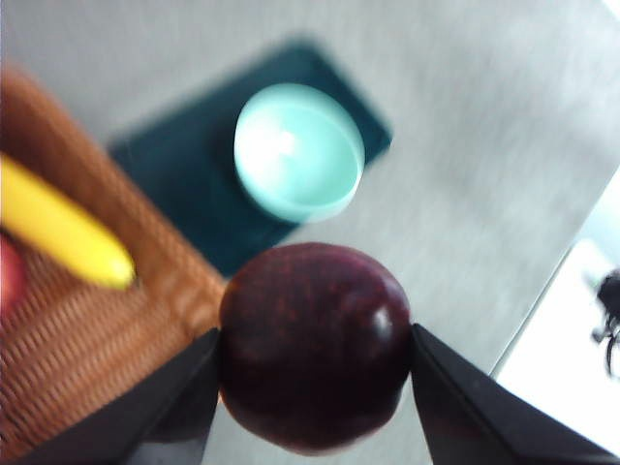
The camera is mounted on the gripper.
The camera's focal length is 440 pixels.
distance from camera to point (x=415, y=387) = 112 mm
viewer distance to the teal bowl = 452 mm
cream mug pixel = cream mug not visible
